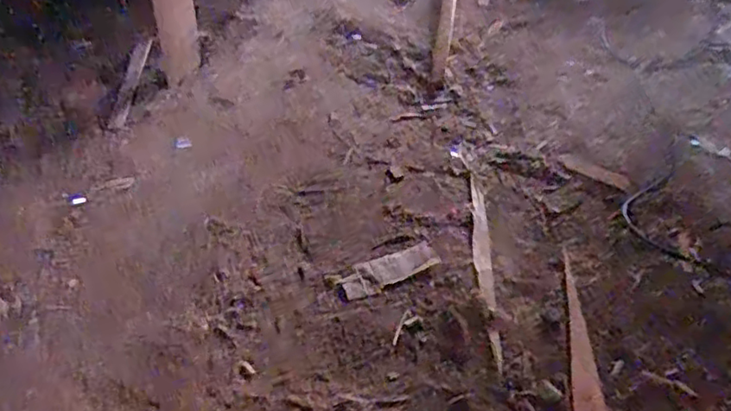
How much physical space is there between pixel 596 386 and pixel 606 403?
0.073 ft

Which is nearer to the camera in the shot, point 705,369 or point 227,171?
point 705,369

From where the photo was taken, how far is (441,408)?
739 mm

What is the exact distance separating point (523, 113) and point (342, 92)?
0.335 metres

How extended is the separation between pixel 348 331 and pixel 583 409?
29.8cm

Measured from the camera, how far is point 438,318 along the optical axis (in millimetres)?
810

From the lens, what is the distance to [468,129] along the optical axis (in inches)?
42.14

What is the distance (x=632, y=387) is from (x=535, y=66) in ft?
2.219

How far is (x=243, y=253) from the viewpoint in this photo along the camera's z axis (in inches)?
33.90

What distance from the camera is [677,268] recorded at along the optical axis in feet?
2.868

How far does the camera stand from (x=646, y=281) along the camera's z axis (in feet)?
2.823

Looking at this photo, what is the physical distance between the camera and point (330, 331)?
79.1 centimetres

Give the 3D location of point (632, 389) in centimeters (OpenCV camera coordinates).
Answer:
(32.6, 22.6, 75.5)

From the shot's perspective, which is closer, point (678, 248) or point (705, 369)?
point (705, 369)

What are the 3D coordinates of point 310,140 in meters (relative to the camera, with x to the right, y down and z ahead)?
(-0.094, -0.112, 1.059)

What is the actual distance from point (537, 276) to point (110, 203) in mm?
635

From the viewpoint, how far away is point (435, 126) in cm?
108.7

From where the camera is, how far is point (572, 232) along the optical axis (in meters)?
0.919

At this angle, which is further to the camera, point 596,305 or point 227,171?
point 227,171

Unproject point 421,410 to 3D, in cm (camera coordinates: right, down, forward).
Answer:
(6.6, 24.5, 73.6)

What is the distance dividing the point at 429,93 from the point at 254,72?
0.325m

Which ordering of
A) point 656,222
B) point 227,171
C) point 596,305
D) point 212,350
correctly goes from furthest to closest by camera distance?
point 227,171, point 656,222, point 596,305, point 212,350

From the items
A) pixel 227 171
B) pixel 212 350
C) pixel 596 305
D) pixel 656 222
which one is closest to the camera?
pixel 212 350
